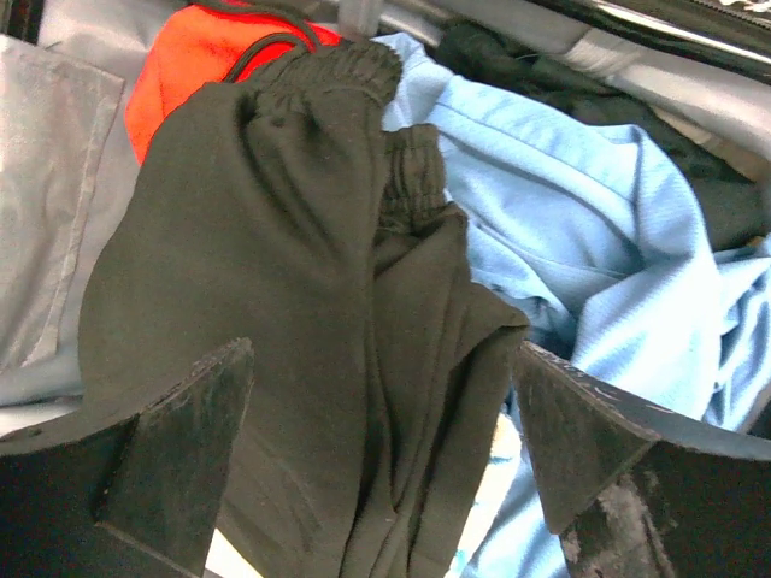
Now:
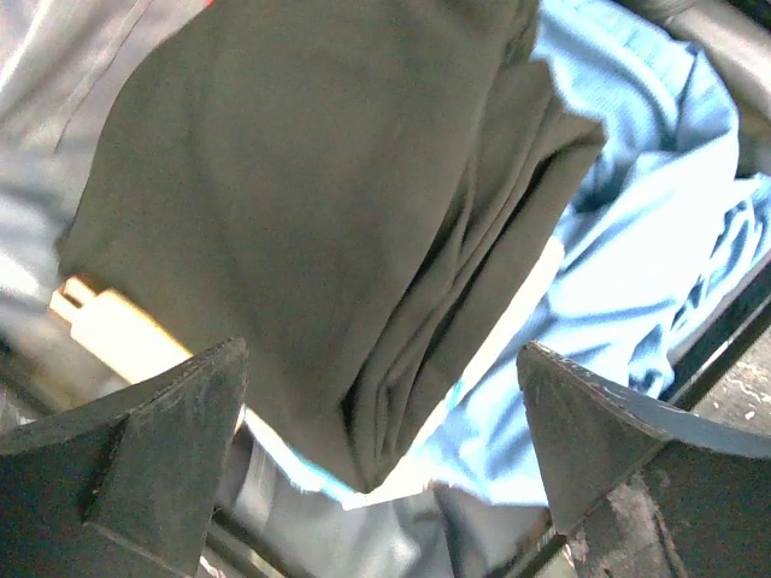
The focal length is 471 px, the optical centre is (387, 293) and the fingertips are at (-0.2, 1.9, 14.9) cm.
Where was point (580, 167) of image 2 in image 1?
[509, 354]
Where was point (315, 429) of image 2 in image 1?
out of view
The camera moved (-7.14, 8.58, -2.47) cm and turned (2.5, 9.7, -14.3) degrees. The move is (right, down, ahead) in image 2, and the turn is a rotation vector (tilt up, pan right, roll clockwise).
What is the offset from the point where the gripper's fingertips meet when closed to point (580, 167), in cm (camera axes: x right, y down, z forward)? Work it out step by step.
In image 1: (509, 354)
Lens distortion: small
With the camera's turn undone = (509, 354) rotated by (-2.5, -9.7, 14.3) degrees = (407, 391)
Disparity in y = 391 - 167 = 224 px
Pixels from centre = 391 - 293 = 98 px
Depth = (focal length * move down - pixels from centre * move ahead) / disparity = (471 * 8.58 - 98 * (-2.47)) / 224 = (4041.18 - (-242.06)) / 224 = 4283.24 / 224 = 19.1 cm
Right of the camera = (x - centre x) * depth / focal length = (580 - 387) * 19.1 / 471 = 7.8 cm
Down from the camera = (y - centre y) * depth / focal length = (167 - 293) * 19.1 / 471 = -5.1 cm
From the fingertips = (right, down, depth) - fingertips = (7.8, -5.1, 19.1) - (-0.2, 1.9, 14.9) = (8.0, -7.0, 4.2) cm
Between the fingers? no
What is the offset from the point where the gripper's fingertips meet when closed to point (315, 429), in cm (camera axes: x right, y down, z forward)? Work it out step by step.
In image 1: out of view, so can't triangulate
Depth by eye ≈ 21.8 cm
Right of the camera = (x - centre x) * depth / focal length = (315 - 387) * 21.8 / 471 = -3.3 cm
Down from the camera = (y - centre y) * depth / focal length = (429 - 293) * 21.8 / 471 = 6.3 cm
From the fingertips = (right, down, depth) - fingertips = (-3.3, 6.3, 21.8) - (-0.2, 1.9, 14.9) = (-3.1, 4.4, 6.9) cm
Between the fingers? no
